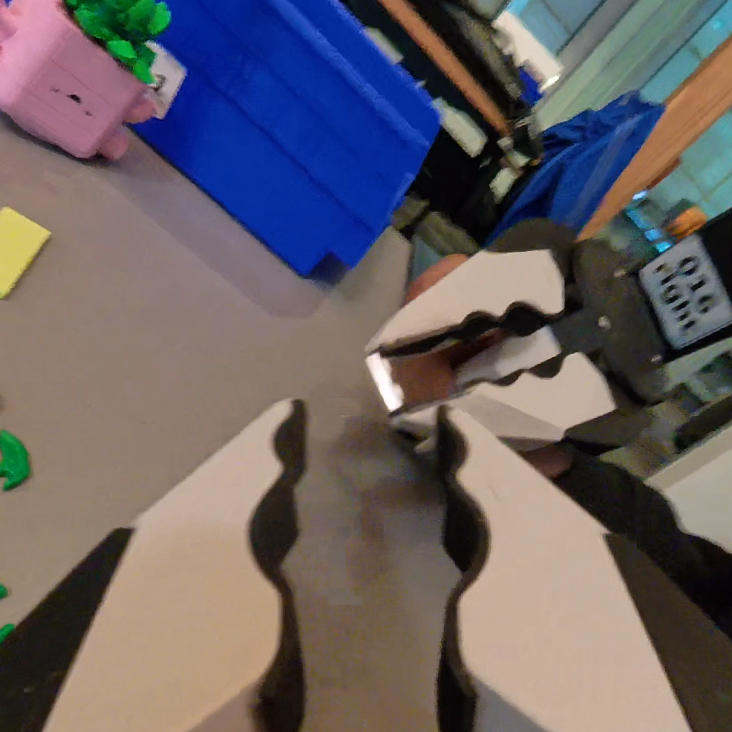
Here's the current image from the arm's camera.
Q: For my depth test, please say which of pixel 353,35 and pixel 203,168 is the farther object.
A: pixel 353,35
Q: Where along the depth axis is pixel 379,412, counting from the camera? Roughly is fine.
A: 34 centimeters
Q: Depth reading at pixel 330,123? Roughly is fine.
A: 34 centimeters
